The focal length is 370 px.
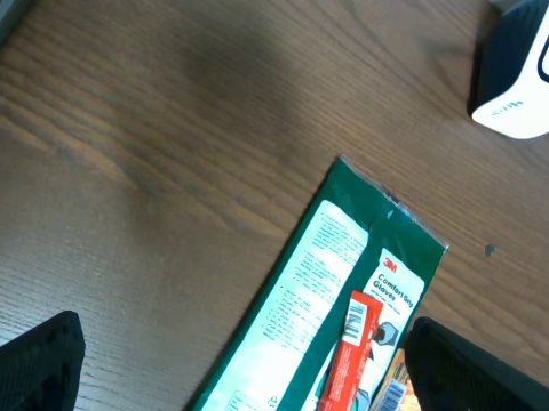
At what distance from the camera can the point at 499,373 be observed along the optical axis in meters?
0.07

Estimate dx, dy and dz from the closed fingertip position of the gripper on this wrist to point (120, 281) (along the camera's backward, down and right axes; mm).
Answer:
(-155, 19, -99)

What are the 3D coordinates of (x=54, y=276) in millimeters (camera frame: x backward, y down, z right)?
(-233, 47, -145)

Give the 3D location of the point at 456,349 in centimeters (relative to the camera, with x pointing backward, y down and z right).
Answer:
(-7.8, 2.9, 3.7)

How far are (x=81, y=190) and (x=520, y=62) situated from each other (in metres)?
0.40

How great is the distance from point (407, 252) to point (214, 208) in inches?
7.01

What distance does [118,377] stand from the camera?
0.24m

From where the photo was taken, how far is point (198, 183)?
0.28 metres

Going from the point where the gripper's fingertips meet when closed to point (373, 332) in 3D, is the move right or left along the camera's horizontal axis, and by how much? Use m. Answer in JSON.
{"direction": "right", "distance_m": 0.088}

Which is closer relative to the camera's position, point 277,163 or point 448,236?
point 277,163

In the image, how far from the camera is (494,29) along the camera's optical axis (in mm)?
419

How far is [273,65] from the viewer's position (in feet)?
1.04

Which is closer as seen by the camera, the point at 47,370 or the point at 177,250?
the point at 47,370

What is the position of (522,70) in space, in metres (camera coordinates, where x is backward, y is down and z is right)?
(-0.352, -0.123, 0.224)

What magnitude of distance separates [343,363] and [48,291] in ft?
0.72

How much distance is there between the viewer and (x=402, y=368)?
0.32 metres

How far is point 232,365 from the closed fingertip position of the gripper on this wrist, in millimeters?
187

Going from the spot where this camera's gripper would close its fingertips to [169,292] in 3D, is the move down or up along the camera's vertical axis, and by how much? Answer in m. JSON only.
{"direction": "down", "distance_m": 0.029}

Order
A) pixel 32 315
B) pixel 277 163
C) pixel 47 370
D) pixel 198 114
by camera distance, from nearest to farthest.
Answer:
pixel 47 370, pixel 32 315, pixel 198 114, pixel 277 163

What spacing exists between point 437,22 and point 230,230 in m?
0.32

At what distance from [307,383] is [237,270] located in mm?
100

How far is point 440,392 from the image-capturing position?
0.276 feet

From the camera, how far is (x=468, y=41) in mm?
419

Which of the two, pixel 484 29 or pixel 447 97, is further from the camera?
pixel 484 29

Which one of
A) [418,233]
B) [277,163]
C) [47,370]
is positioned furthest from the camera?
[418,233]

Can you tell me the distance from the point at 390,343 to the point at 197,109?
249 mm

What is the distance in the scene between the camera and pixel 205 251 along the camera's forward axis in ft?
0.91
